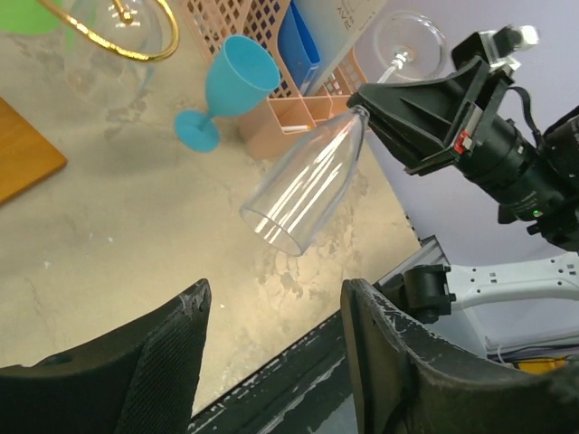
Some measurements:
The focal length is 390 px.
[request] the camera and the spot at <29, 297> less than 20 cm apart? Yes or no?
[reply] no
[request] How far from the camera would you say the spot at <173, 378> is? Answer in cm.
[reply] The camera is 10.1 cm from the spot at <173, 378>.
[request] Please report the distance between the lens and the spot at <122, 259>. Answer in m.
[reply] The camera is 0.473 m from the spot at <122, 259>.
